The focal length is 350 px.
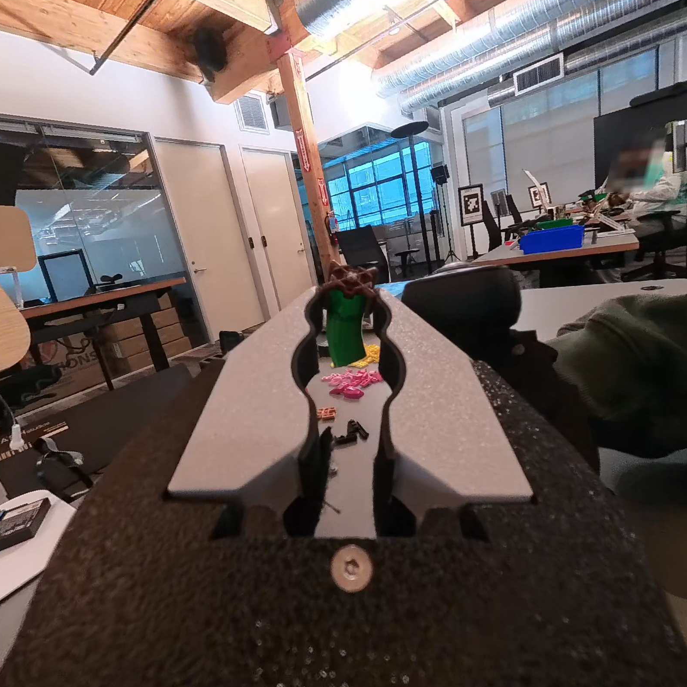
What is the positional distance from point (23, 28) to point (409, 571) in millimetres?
4656

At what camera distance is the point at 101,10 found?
3194 millimetres

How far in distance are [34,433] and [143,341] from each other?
3797mm

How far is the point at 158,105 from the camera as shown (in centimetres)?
373.9

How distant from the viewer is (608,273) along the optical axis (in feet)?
6.190

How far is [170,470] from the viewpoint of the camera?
2.69 inches

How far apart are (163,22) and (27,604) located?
5.113m

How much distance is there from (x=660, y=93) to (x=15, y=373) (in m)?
6.601

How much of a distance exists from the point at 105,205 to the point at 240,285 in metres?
1.717

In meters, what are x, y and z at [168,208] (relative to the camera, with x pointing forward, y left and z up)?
(3.886, 1.993, 1.545)

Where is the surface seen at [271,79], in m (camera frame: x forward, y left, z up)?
(4.631, 1.005, 3.655)

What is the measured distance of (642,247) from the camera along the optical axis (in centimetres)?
267.6

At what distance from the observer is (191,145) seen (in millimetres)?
4118

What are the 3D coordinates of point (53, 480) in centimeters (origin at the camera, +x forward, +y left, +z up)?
(39.4, 31.8, -14.9)

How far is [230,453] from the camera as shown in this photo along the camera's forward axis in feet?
0.234

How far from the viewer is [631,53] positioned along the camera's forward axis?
4498mm

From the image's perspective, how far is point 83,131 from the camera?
10.793 feet
